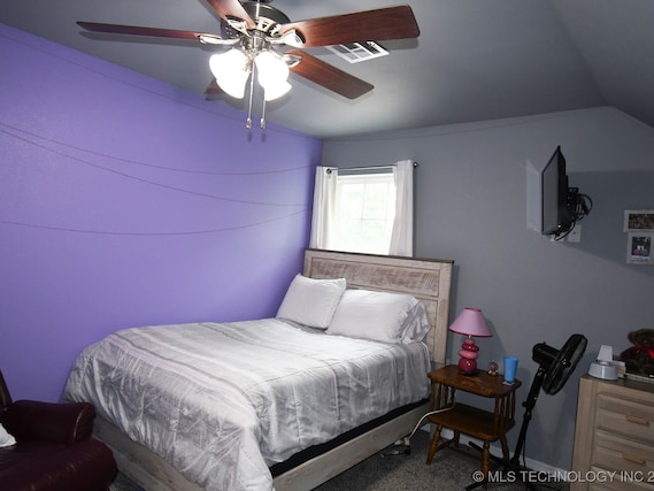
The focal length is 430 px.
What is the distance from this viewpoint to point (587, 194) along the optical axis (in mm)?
3042

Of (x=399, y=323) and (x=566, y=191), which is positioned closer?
(x=566, y=191)

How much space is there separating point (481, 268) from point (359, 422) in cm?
163

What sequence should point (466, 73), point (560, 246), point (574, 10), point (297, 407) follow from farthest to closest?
point (560, 246) > point (466, 73) > point (297, 407) > point (574, 10)

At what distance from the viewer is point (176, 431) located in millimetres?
2049

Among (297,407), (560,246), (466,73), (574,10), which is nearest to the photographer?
(574,10)

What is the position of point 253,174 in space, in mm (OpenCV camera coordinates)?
(-674, -651, 3926)

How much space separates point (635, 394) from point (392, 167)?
243 cm

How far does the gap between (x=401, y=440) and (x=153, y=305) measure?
7.03 ft

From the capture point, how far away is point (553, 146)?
10.5ft

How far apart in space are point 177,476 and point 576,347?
223 cm

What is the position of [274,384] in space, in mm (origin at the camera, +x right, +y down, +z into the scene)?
(-266, 698, 2159)

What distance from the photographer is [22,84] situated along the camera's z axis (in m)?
2.54

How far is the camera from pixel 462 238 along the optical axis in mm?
3597

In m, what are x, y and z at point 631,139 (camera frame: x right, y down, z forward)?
(1.99, -0.69, 2.89)

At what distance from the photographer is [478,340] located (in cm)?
344

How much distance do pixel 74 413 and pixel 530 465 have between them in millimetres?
2997

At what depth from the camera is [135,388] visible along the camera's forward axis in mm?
2301

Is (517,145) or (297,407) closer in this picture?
(297,407)

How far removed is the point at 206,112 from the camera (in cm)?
352

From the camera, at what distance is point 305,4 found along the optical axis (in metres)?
2.03

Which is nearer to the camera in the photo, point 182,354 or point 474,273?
point 182,354

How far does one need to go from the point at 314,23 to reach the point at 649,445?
270 cm
